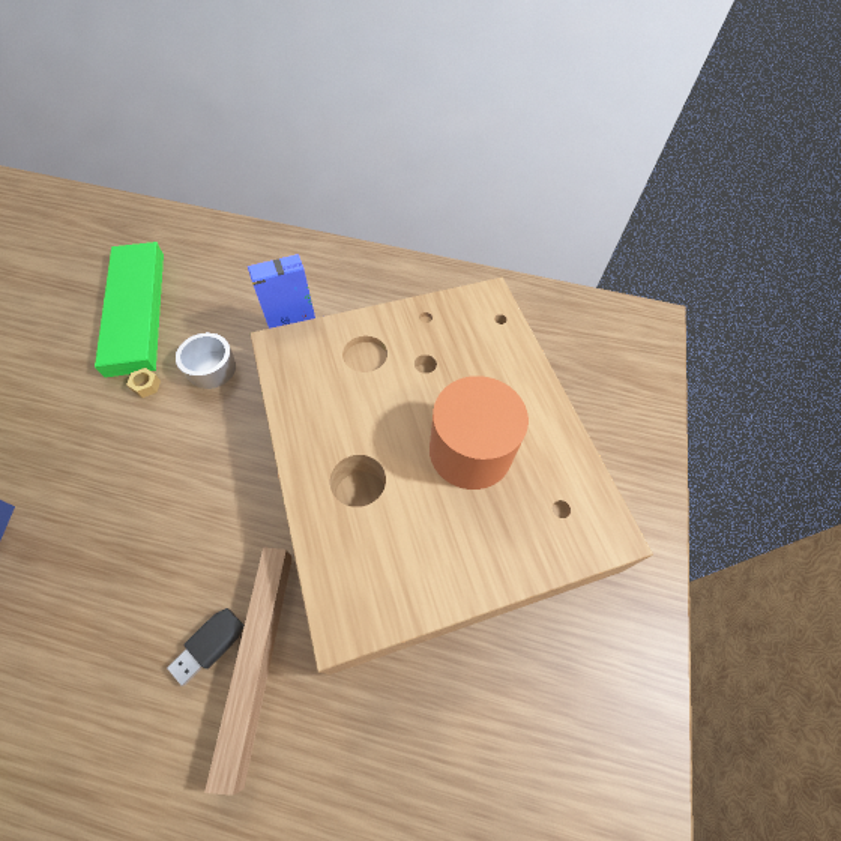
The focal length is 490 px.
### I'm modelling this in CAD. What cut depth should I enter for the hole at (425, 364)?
10 millimetres

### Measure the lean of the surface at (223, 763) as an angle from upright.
90 deg

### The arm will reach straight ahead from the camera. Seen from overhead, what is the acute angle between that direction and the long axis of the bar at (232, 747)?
1 deg

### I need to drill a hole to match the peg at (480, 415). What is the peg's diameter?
46 millimetres

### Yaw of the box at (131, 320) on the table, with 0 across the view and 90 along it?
79 deg

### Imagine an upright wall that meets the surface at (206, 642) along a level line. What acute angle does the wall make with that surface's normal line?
0 deg

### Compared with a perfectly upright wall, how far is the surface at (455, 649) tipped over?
90 deg

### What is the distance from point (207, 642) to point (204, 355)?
187 millimetres

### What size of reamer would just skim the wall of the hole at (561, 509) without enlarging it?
10 millimetres

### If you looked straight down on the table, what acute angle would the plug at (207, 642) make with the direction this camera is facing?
38 deg

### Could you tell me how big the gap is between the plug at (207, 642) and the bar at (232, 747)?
4 millimetres

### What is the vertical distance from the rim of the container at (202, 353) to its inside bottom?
15 millimetres

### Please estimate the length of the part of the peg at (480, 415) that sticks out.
39 millimetres

